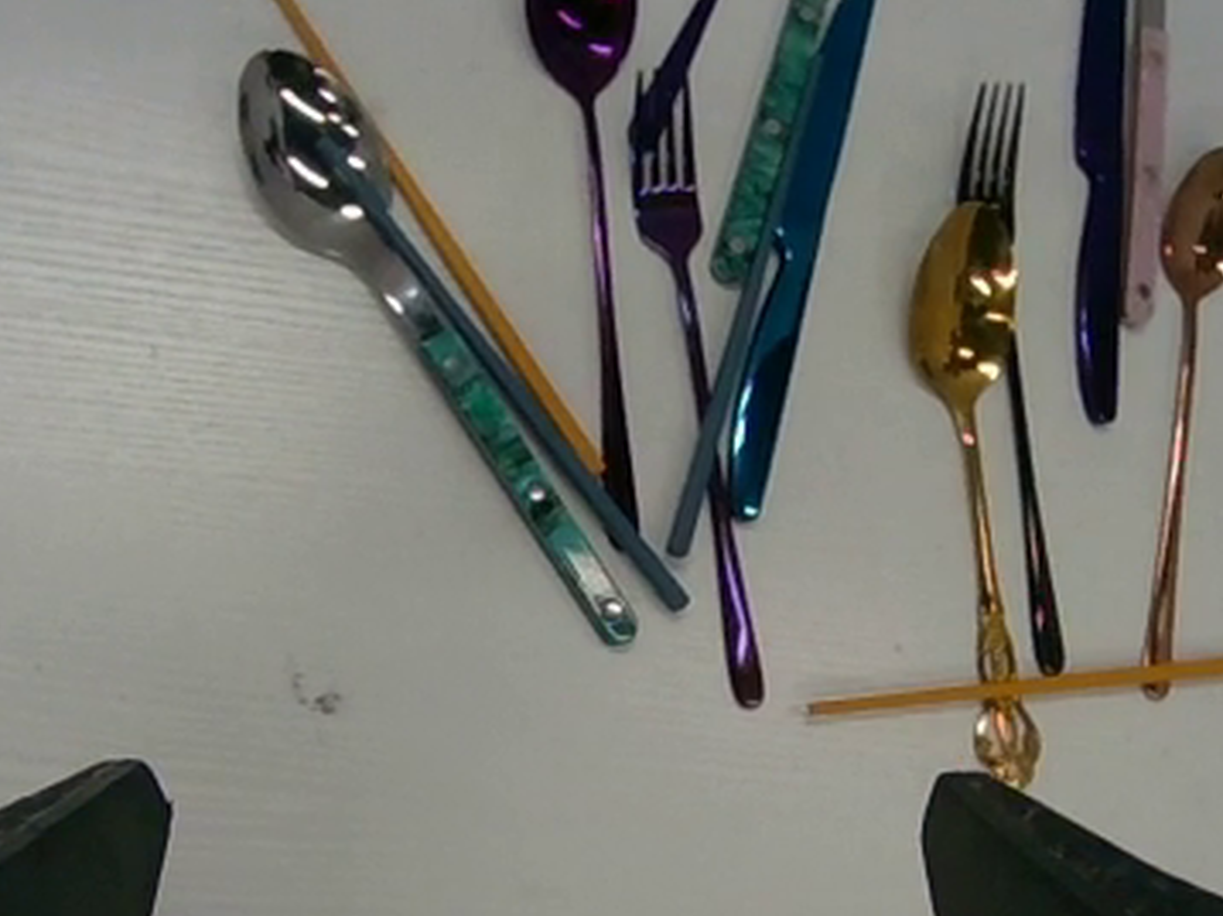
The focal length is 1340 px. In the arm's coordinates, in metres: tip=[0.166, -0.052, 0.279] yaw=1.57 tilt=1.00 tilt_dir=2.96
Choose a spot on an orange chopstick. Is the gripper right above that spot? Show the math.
Orange chopstick: at (1036, 685)
Going straight down, the gripper lands at: (335, 771)
Offset right in the image ≈ 0.242 m
Offset up in the image ≈ 0.031 m
Image right, in the arm's axes = (cos(yaw), sin(yaw)) = (cos(1.57), sin(1.57)) = (0.001, 1.000)
Image up, in the arm's axes = (-sin(yaw), cos(yaw)) = (-1.000, 0.001)
Move = offset right × image right + offset up × image up = 0.242 × (0.001, 1.000) + 0.031 × (-1.000, 0.001) = (-0.031, 0.242) m
Goal = tip + move = (0.166, -0.052) + (-0.031, 0.242) = (0.135, 0.190) m
Distance to move = √((-0.031)² + 0.242²) = 0.244 m
Lined up (within 0.02 m)? 0.244 ≥ 0.02, so no
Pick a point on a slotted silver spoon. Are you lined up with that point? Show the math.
Slotted silver spoon: at (319, 141)
Going straight down, the gripper lands at: (335, 771)
Offset right in the image ≈ -0.011 m
Offset up in the image ≈ 0.188 m
Image right, in the arm's axes = (cos(yaw), sin(yaw)) = (cos(1.57), sin(1.57)) = (0.001, 1.000)
Image up, in the arm's axes = (-sin(yaw), cos(yaw)) = (-1.000, 0.001)
Move = offset right × image right + offset up × image up = -0.011 × (0.001, 1.000) + 0.188 × (-1.000, 0.001) = (-0.188, -0.011) m
Goal = tip + move = (0.166, -0.052) + (-0.188, -0.011) = (-0.022, -0.063) m
Distance to move = √((-0.188)² + (-0.011)²) = 0.188 m
Lined up (within 0.02 m)? 0.188 ≥ 0.02, so no
